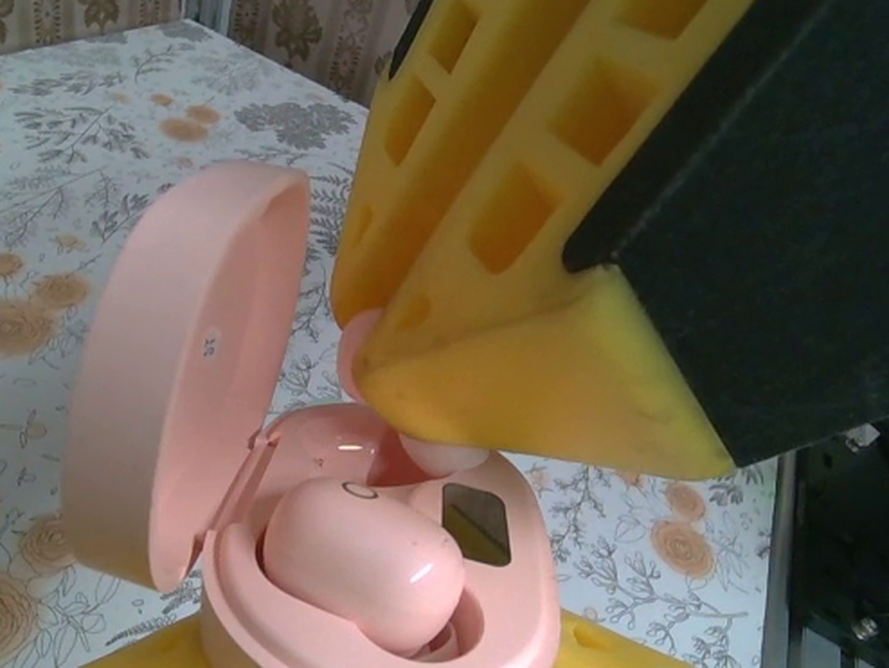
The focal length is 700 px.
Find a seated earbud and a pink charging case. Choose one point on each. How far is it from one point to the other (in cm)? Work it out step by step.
Seated earbud: at (351, 551), depth: about 6.7 cm
Pink charging case: at (135, 497), depth: about 6.2 cm
Difference across the image: about 2.0 cm
Depth difference = 6.7 - 6.2 = 0.5 cm
Total distance = sqrt(difference across the image^2 + depth difference^2) = sqrt(2.0^2 + 0.5^2) = 2.1 cm
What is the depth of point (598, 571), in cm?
37.6
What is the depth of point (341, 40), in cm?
78.1
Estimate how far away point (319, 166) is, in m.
0.61
